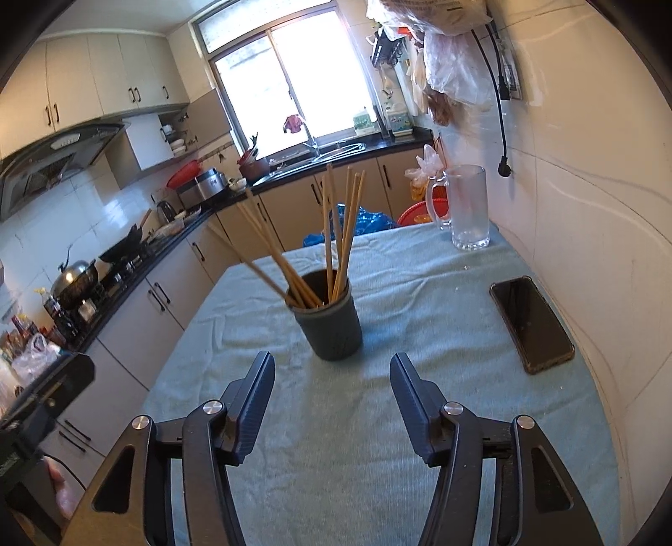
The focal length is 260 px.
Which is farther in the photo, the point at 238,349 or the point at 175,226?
the point at 175,226

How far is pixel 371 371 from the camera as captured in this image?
31.1cm

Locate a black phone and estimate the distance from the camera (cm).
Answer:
(531, 324), 26.3 cm

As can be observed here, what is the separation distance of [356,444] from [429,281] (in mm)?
280

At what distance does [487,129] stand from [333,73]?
153.8cm

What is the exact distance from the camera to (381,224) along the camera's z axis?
0.780 metres

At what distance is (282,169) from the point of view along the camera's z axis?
1684mm

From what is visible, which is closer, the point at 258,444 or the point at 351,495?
the point at 351,495

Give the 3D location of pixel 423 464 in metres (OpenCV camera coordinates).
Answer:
(0.090, 0.171, 0.199)

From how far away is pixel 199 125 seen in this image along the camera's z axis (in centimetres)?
161.8

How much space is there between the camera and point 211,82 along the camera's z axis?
1410 millimetres

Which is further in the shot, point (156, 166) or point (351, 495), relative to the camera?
point (156, 166)

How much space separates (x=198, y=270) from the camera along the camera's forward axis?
135.2 cm

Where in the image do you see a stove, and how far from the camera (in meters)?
[124,271], 0.996 meters

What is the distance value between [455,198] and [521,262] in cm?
16.4

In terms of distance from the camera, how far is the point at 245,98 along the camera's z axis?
5.225 feet

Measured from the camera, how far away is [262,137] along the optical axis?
1.795 m

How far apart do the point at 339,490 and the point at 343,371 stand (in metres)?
0.156

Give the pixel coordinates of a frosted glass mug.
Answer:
(466, 208)

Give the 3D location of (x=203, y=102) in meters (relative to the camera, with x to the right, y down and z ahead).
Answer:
(-1.046, -1.532, 1.498)
